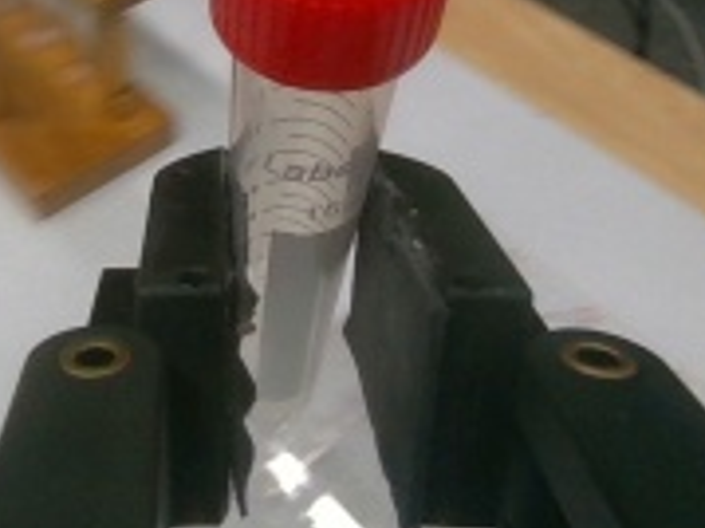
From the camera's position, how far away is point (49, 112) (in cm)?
31.8

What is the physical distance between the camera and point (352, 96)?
0.219 ft

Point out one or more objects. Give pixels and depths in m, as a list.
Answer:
- red-capped tube (305,128): 0.070 m

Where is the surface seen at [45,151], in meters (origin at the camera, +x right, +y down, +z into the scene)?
(-0.115, -0.042, 0.306)

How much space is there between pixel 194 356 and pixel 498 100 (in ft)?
1.102

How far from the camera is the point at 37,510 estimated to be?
0.051 meters

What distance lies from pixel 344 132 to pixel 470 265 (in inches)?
0.62

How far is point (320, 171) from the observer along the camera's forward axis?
7.6 centimetres

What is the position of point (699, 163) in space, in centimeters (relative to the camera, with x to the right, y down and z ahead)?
(15.5, -4.7, 41.5)

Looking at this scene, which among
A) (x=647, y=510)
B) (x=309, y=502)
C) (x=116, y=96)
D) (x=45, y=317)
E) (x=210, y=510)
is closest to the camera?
(x=647, y=510)

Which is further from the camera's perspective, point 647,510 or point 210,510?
point 210,510

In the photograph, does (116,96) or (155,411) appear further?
(116,96)

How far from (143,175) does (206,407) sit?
10.48 inches

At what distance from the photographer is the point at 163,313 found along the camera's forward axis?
0.071 meters

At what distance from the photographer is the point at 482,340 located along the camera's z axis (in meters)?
0.074

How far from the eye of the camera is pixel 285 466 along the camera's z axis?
0.876 feet

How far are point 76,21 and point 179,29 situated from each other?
0.186 feet

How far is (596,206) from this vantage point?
359 millimetres
